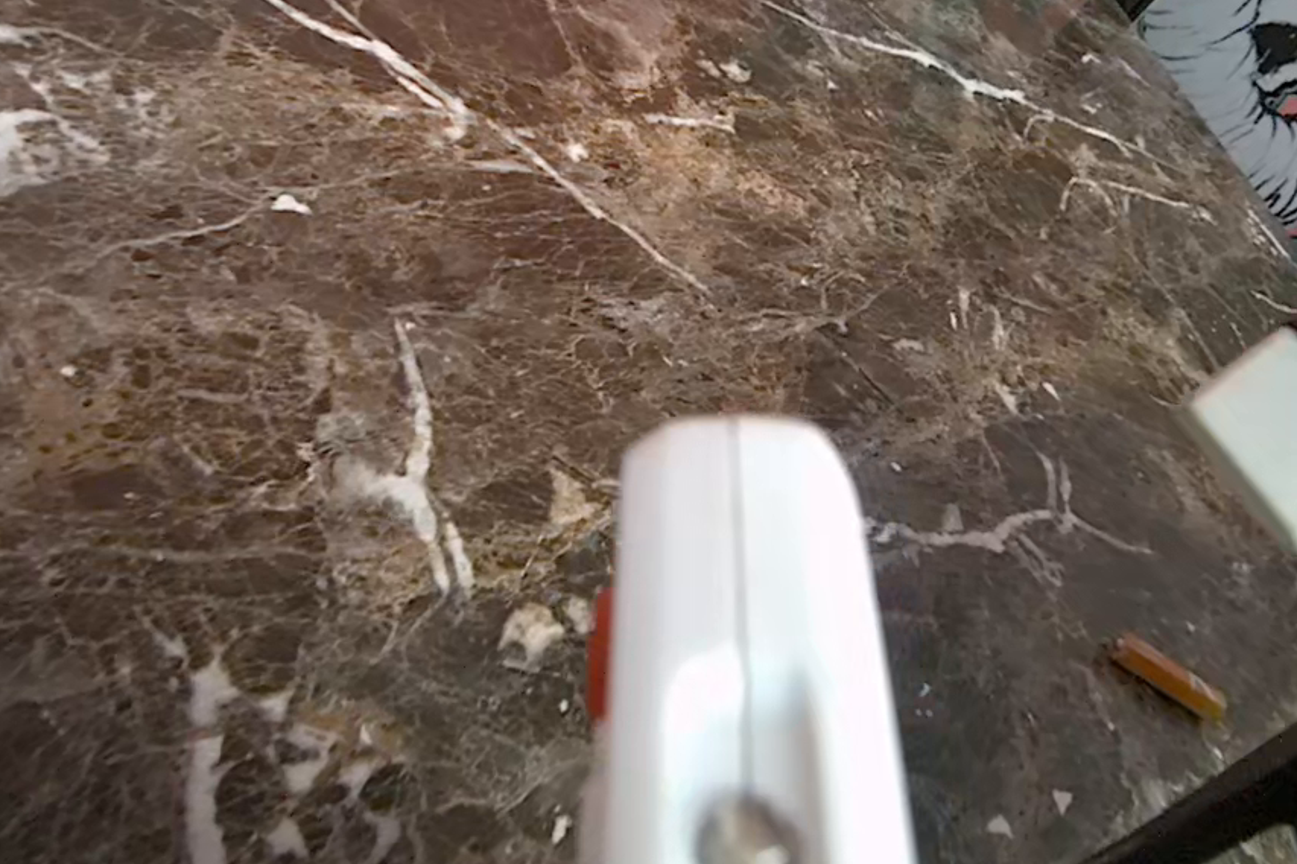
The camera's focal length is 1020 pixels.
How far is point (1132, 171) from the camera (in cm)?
59.5
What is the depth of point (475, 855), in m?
0.20
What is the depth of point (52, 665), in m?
0.18
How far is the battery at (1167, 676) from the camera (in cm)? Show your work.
Real size ≈ 4.6 cm
Edge pixels: (1113, 642), (1225, 713)
Size in pixels = sqrt((1225 - 1113)^2 + (713 - 642)^2) = 133 px
Depth = focal length * real size / size in pixels = 1020 * 4.6 / 133 = 35.3 cm
